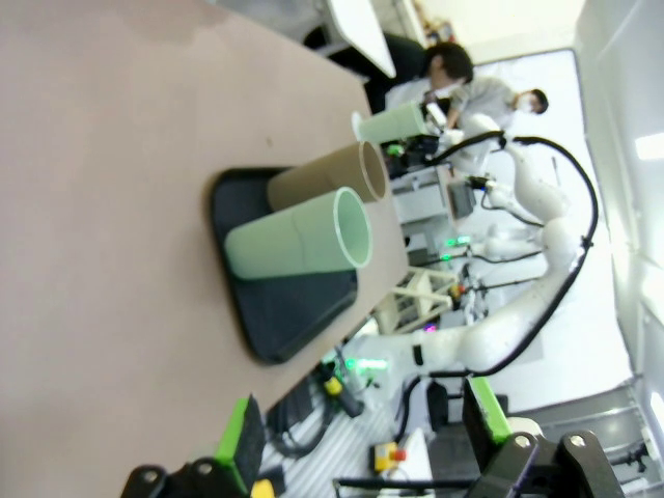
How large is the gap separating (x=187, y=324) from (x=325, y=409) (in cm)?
56.3

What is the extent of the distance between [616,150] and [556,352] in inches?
75.41

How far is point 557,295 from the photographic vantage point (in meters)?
0.837

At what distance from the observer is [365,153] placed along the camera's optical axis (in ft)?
1.700

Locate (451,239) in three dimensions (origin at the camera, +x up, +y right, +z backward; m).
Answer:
(0.108, 0.762, -2.375)

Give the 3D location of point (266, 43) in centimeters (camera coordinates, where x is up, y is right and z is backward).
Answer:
(38.8, -12.4, -60.9)

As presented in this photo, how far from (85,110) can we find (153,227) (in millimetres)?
141

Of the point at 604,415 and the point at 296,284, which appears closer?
the point at 296,284

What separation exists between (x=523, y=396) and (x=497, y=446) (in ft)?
11.324

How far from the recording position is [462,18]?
370.0 cm

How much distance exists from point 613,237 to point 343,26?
3.251 metres

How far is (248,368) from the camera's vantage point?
17.50 inches

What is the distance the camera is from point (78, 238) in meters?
0.278

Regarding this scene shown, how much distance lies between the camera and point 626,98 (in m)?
2.210

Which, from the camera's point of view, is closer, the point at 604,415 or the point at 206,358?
the point at 206,358

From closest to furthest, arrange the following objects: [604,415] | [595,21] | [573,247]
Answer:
[573,247], [595,21], [604,415]

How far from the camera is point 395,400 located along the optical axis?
1.233 m

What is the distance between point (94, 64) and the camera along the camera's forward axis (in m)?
0.299

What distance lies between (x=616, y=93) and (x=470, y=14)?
214.0cm

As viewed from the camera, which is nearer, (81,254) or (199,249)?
(81,254)

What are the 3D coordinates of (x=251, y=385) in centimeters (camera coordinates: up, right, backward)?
(-15.9, -10.2, -44.1)

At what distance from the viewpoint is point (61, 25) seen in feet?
0.841

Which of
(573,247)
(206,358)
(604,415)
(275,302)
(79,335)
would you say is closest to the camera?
(79,335)
